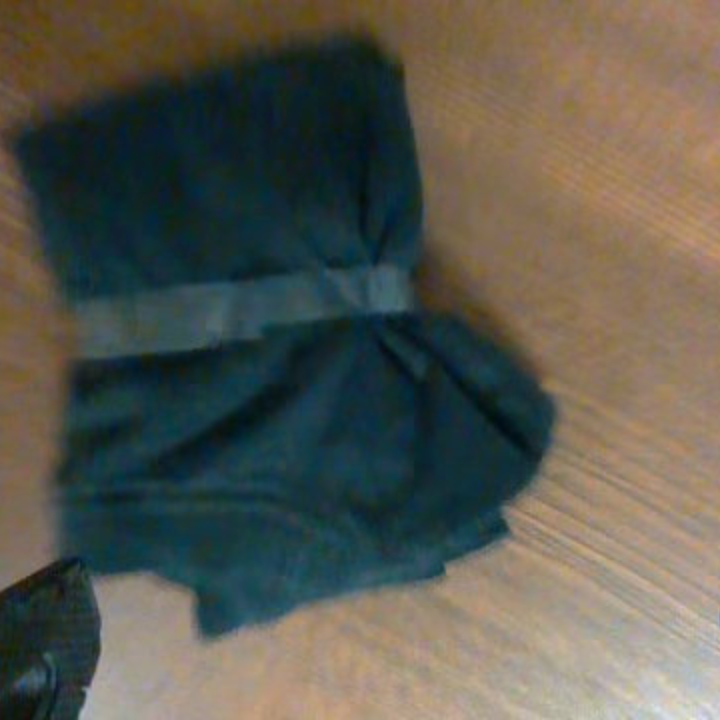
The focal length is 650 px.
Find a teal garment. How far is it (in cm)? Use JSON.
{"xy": [301, 457], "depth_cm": 20.7}
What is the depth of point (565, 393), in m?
0.206
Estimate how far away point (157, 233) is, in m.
0.212
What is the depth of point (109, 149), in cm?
21.6
